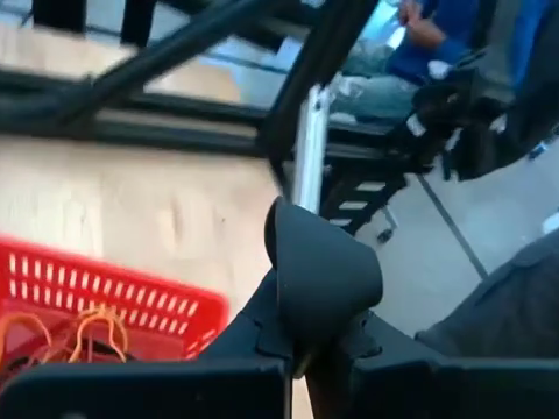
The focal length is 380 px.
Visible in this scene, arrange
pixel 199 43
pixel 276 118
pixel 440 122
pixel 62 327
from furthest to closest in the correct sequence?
pixel 440 122 > pixel 276 118 > pixel 199 43 > pixel 62 327

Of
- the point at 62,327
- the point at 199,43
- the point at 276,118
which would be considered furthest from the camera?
the point at 276,118

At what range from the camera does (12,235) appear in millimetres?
254

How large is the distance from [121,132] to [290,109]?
0.176 metres

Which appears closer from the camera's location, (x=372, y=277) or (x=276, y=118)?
(x=372, y=277)

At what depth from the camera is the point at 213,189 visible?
0.363 m

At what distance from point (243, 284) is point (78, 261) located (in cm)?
14.1

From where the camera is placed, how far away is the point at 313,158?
0.399m

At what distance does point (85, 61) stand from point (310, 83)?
236 mm

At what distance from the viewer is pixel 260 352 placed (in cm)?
6.0

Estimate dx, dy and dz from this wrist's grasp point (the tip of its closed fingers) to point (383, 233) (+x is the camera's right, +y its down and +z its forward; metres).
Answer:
(0.476, 0.091, 1.668)

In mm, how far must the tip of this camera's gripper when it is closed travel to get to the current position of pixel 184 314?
145

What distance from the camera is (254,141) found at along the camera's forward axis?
0.421m

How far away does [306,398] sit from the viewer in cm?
27.6

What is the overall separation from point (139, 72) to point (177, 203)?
0.369ft

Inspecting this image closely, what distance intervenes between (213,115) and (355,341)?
0.371m

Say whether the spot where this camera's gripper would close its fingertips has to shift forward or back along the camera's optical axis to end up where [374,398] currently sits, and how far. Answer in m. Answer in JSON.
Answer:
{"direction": "back", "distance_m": 0.059}

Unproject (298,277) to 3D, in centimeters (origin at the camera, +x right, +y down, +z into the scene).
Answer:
(0.4, 1.4, 7.6)

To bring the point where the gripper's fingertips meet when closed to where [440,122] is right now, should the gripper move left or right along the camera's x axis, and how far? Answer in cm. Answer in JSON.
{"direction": "right", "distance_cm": 20.8}

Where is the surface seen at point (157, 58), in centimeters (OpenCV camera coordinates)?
(-9.3, -11.4, 28.1)

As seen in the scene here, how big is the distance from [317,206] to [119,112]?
0.721 ft

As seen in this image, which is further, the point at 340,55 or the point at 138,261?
the point at 340,55

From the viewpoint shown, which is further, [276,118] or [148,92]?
[276,118]

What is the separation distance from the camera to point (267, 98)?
0.449 metres

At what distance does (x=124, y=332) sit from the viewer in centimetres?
22.5

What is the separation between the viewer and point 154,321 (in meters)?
0.236

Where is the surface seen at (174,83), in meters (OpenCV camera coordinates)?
(-0.117, -0.140, 0.412)
